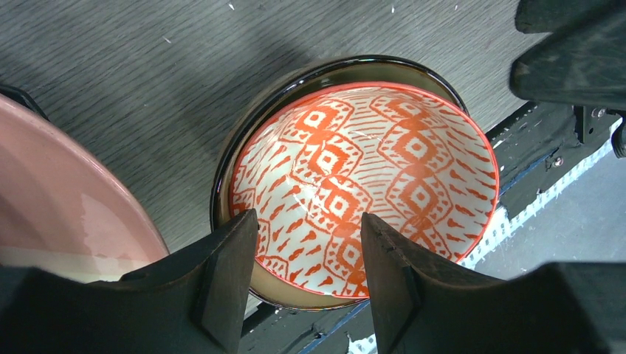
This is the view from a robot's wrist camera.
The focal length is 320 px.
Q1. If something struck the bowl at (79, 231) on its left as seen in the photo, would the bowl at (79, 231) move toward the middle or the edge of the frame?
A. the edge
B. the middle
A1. B

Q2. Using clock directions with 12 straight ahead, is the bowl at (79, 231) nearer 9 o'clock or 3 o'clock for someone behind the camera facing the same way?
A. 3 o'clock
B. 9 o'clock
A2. B

